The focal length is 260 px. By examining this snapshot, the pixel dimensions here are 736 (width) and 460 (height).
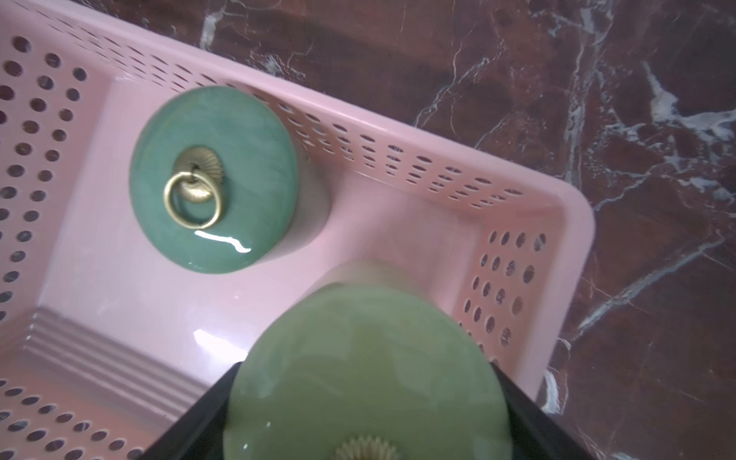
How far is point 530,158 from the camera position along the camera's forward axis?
19.3 cm

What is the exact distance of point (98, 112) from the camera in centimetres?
20.1

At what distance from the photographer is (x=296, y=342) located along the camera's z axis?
0.230ft

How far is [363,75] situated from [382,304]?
181mm

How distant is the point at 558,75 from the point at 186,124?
0.240 m

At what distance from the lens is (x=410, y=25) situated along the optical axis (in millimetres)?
197

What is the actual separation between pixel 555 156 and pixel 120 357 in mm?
365

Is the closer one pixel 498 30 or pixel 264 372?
pixel 264 372

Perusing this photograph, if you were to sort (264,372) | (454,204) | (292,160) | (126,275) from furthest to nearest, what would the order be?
1. (126,275)
2. (454,204)
3. (292,160)
4. (264,372)

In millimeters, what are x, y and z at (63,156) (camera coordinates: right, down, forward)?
(-232, -52, 191)

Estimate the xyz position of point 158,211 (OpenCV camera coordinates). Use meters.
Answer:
(-0.091, -0.008, 0.111)

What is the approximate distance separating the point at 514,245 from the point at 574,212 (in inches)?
1.46

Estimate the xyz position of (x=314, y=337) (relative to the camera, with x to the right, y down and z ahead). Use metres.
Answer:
(-0.014, 0.027, 0.070)

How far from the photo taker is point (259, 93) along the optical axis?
4.89 inches

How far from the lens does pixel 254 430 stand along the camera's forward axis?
2.70 inches

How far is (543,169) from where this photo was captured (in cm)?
19.2

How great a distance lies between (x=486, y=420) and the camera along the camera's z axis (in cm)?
7.1

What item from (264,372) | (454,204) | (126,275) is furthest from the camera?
(126,275)

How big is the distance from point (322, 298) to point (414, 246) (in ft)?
0.418

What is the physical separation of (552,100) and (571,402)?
20.3 centimetres

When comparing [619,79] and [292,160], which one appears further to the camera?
[619,79]

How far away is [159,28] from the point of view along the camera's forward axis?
20.6cm

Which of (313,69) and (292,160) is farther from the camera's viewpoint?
(313,69)
